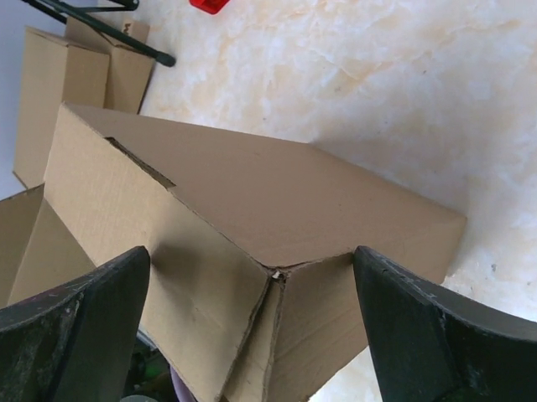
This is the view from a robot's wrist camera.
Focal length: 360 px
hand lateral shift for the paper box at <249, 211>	0.1 centimetres left.
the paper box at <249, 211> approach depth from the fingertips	1.7 centimetres.
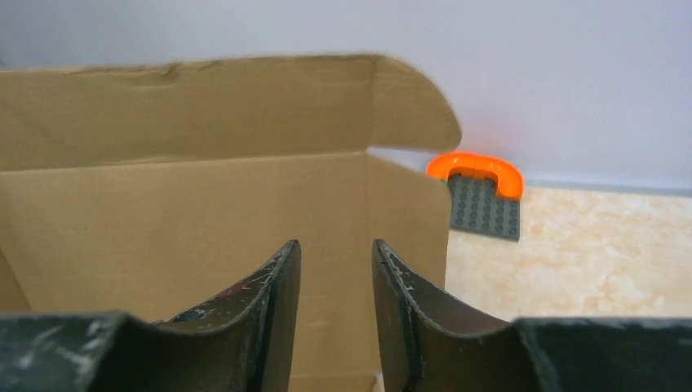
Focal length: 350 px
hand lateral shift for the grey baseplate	18.4 centimetres right.
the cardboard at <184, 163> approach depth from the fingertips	7.6 centimetres.
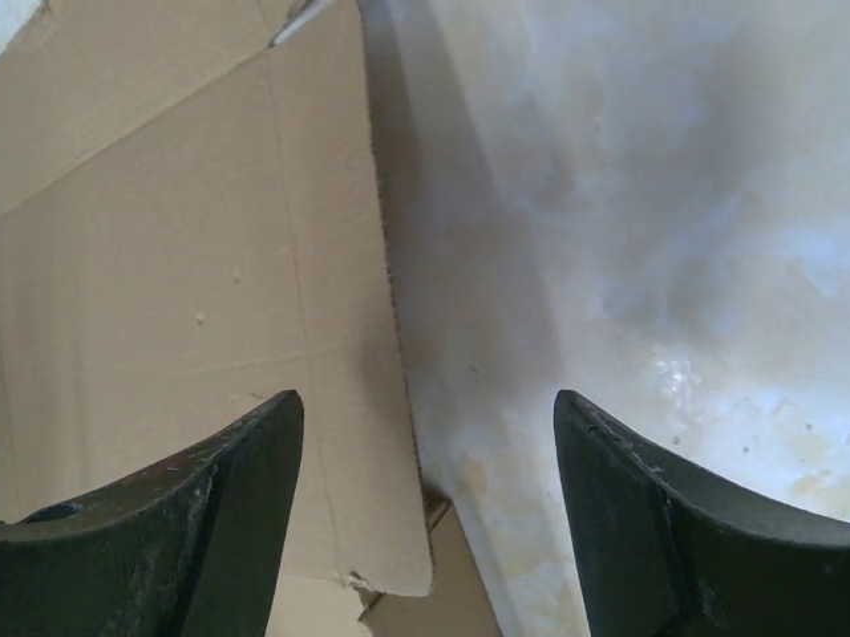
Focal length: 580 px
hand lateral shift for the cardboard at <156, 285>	11.3 centimetres left.
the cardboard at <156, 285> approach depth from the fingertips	8.2 centimetres.
